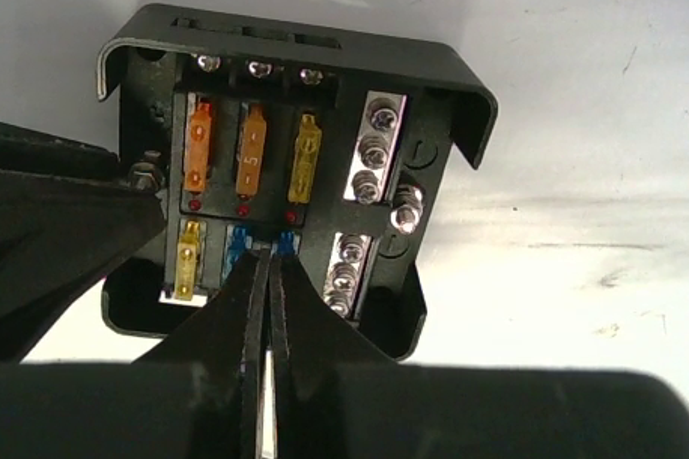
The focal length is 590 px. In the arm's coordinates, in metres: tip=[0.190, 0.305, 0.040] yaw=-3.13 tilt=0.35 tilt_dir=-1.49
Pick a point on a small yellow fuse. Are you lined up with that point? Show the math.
Small yellow fuse: pixel (310, 134)
Going straight down, the gripper lands at: (259, 241)
Gap right in the image ≈ 0.012 m
Gap up in the image ≈ 0.033 m
Image right, in the arm's axes = (cos(yaw), sin(yaw)) = (cos(-3.13), sin(-3.13)) = (-1.000, -0.012)
Image up, in the arm's axes = (-sin(yaw), cos(yaw)) = (0.012, -1.000)
Move = gap right × image right + gap up × image up = 0.012 × (-1.000, -0.012) + 0.033 × (0.012, -1.000) = (-0.012, -0.033) m
New position = tip + move = (0.190, 0.305) + (-0.012, -0.033) = (0.178, 0.272) m
Length of the move = √((-0.012)² + (-0.033)²) = 0.035 m
Lined up (within 0.02 m)? 0.035 ≥ 0.02, so no
